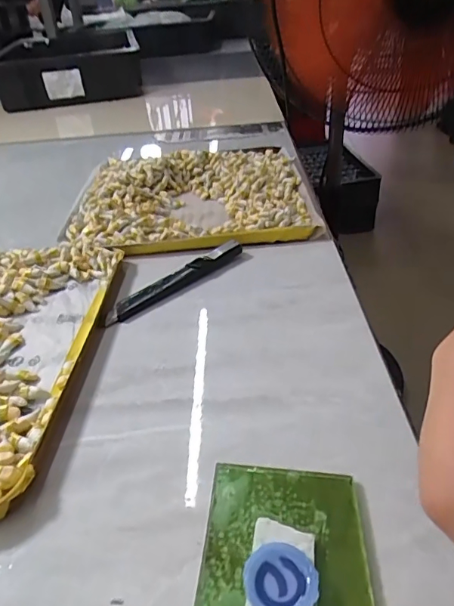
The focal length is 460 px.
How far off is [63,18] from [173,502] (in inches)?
73.77

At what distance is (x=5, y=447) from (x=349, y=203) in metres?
1.776

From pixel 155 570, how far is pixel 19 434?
4.02 inches

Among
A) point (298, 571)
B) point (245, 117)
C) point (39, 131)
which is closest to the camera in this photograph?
point (298, 571)

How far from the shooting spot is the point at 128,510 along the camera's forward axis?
0.213 meters

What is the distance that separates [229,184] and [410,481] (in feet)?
1.152

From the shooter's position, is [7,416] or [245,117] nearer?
[7,416]

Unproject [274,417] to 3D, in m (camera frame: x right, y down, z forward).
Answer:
(0.026, 0.062, 0.251)

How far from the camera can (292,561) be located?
0.181 m

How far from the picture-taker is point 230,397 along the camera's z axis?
0.263 metres

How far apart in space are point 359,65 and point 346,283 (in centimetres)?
48.9

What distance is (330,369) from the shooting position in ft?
0.896

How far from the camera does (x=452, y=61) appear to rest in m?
0.808

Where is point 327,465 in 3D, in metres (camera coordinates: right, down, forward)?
(0.049, 0.079, 0.225)

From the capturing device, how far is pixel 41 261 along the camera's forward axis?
1.240ft

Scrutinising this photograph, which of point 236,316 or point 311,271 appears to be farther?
point 311,271

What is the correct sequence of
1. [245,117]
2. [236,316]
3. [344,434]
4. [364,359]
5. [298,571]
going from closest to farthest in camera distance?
[298,571]
[344,434]
[364,359]
[236,316]
[245,117]

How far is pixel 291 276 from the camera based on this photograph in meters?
0.359

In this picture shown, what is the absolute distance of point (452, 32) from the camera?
679mm

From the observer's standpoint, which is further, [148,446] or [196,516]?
[148,446]

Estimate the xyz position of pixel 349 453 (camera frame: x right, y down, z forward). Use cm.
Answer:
(6.0, 7.4, 22.8)

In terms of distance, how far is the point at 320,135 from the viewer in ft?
6.680

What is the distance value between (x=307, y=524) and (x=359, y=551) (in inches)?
0.88
